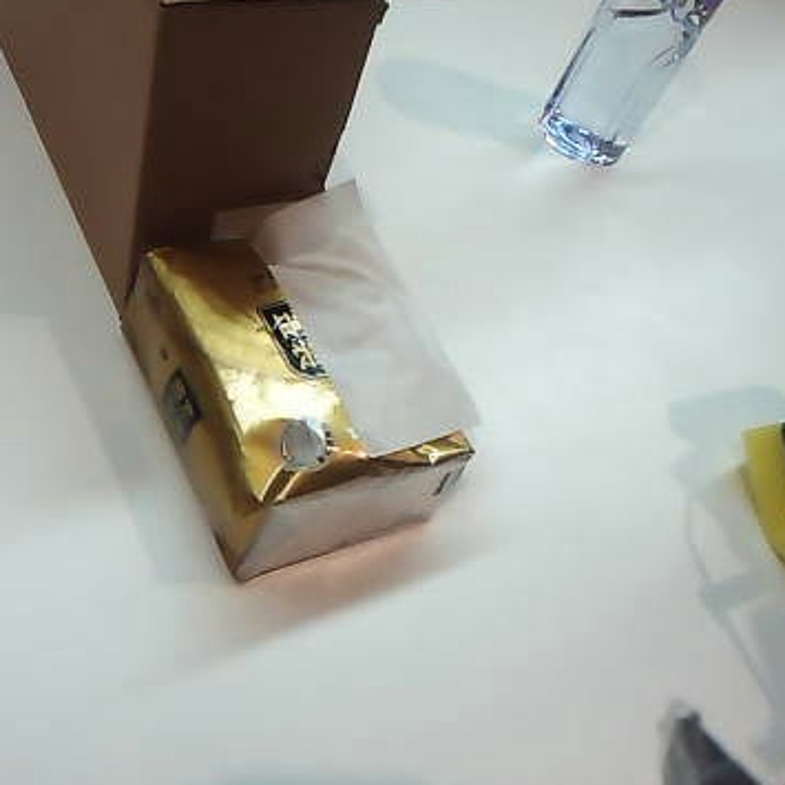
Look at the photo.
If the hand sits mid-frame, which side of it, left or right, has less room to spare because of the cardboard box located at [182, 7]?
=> Left
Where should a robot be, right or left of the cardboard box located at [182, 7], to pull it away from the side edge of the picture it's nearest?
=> Right
